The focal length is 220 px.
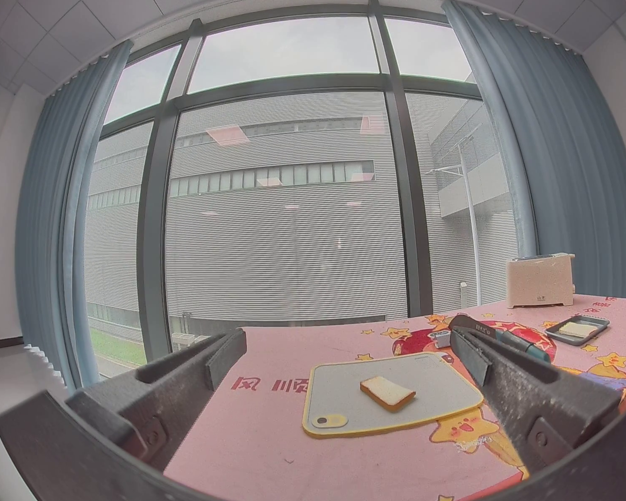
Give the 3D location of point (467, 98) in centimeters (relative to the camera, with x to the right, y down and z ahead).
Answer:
(93.0, -92.2, 96.5)

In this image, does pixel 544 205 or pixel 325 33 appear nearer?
pixel 544 205

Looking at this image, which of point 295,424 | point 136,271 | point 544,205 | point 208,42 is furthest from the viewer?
point 208,42

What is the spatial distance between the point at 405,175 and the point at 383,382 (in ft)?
3.090

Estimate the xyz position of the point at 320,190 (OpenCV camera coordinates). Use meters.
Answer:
(0.033, -0.291, 1.062)

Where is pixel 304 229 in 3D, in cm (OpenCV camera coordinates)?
(-4.3, -9.9, 106.7)

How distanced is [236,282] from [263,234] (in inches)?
10.81

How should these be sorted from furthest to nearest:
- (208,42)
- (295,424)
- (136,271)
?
(208,42) > (136,271) > (295,424)

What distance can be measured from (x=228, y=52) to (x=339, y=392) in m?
1.909

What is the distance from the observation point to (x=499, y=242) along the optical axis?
94.8 centimetres

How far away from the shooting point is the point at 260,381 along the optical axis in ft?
1.292

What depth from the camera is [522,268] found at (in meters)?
0.532

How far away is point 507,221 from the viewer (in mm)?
940

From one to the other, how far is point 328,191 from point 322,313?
1.932 feet

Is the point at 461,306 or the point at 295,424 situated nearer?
the point at 295,424

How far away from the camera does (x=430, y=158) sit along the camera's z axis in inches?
39.15

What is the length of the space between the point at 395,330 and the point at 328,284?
0.491 metres

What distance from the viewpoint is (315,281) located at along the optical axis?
1.058 metres

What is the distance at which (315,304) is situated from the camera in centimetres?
105.5

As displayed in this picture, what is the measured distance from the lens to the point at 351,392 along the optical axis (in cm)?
33.5

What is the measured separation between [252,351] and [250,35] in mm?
1915

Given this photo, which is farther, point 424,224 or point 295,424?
point 424,224

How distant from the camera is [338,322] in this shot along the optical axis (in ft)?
3.417
